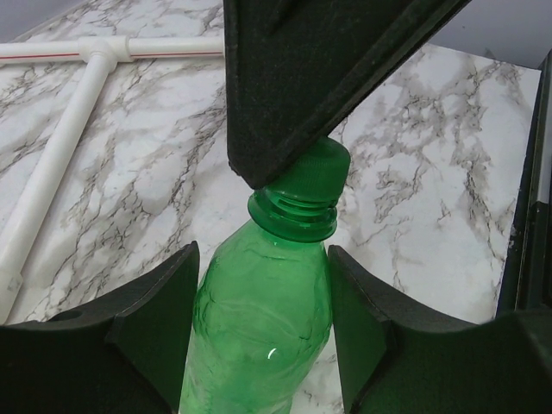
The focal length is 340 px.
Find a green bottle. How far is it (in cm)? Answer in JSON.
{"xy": [263, 306], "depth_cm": 11.9}
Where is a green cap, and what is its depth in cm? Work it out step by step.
Pixel: (316, 177)
Edges: (295, 199), (347, 152)
Apparent size = sqrt((347 - 295)**2 + (199 - 152)**2) = 70 px
Actual size ~ 2.2 cm
Distance = focal length * actual size / apparent size = 340 * 2.2 / 70 = 10.7 cm
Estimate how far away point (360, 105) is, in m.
0.42
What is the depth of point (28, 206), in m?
0.30
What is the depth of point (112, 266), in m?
0.30
